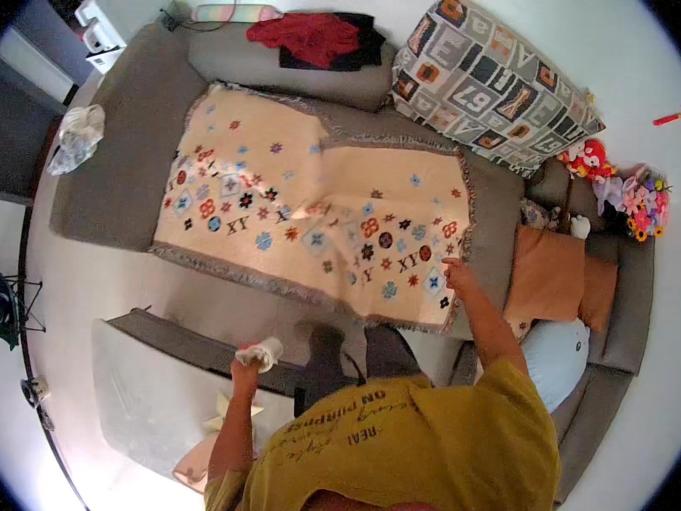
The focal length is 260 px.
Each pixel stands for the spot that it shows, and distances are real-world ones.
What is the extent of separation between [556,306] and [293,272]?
1180 mm

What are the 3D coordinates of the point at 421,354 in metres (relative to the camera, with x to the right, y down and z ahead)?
(0.450, 0.547, 1.331)

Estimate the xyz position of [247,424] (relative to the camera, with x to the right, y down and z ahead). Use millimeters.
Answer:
(-193, 354, 442)

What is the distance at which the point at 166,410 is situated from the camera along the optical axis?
2.246 feet

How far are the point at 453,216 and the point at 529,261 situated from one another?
47.1 cm

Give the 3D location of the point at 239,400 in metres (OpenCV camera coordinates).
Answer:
(-0.205, 0.297, 0.450)

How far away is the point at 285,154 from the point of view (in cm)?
81.3

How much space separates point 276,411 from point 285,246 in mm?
553

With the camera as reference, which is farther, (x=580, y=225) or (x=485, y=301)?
(x=580, y=225)

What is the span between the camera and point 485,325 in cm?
43.6

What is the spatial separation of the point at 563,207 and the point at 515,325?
2.144 ft

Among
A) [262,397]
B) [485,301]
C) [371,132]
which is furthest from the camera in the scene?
[371,132]

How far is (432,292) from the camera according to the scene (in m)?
0.897

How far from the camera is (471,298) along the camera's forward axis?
49.5cm

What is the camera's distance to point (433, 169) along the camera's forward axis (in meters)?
0.888

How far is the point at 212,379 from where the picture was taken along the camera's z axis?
2.368ft

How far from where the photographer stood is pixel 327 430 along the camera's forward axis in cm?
27.1

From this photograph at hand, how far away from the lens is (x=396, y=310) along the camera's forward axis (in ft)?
2.906

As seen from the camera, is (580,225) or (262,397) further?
(580,225)

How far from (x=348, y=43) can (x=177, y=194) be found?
829mm

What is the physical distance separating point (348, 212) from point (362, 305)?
12.23 inches

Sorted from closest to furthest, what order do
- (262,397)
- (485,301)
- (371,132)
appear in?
(485,301)
(262,397)
(371,132)
